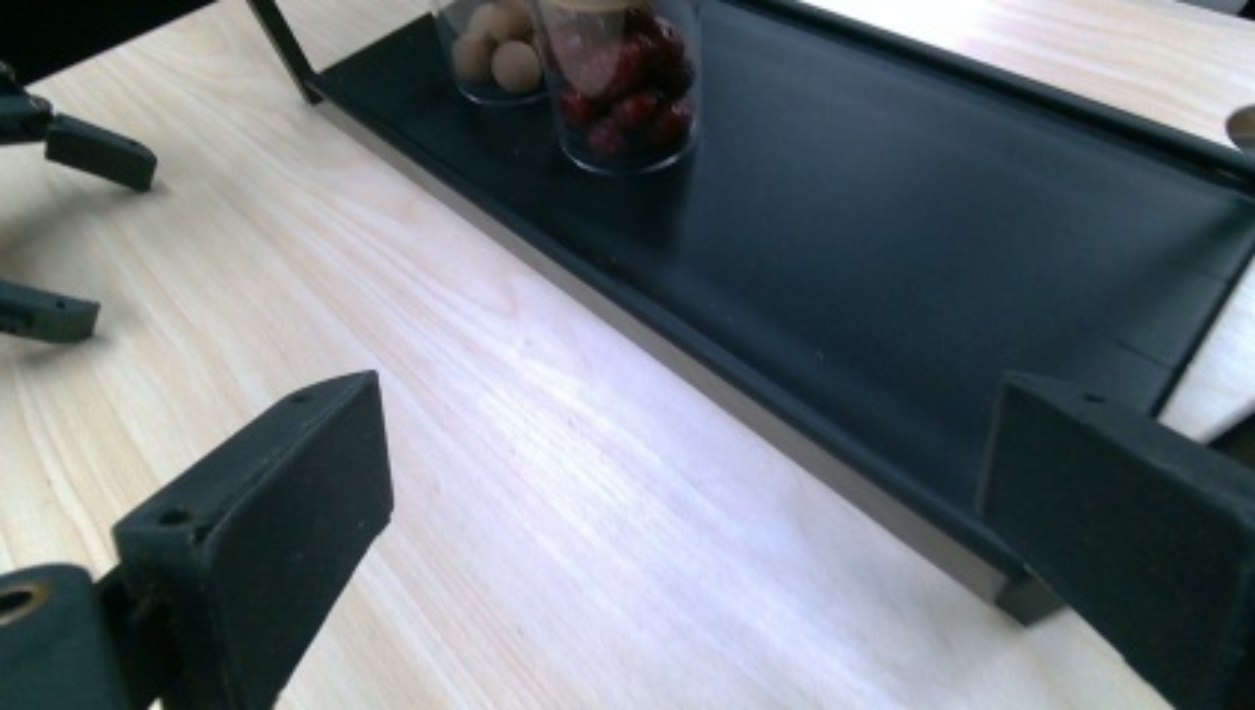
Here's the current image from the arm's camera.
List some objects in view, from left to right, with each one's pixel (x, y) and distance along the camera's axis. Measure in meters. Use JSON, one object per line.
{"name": "glass jar of red dates", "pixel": [623, 78], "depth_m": 0.242}
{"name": "black metal tray", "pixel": [865, 229], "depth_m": 0.245}

